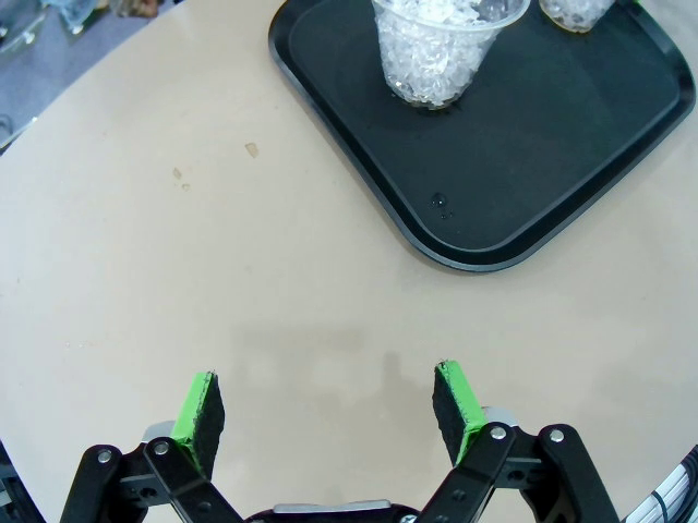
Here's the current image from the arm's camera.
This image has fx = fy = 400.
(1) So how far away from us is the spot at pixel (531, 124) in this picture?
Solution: 246 millimetres.
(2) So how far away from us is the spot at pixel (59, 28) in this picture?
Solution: 1384 millimetres.
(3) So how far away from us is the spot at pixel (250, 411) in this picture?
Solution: 246 millimetres.
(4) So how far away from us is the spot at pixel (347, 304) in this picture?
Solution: 248 millimetres.
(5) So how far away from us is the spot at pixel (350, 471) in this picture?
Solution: 236 millimetres.
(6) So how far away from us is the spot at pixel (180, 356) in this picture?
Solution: 253 millimetres.
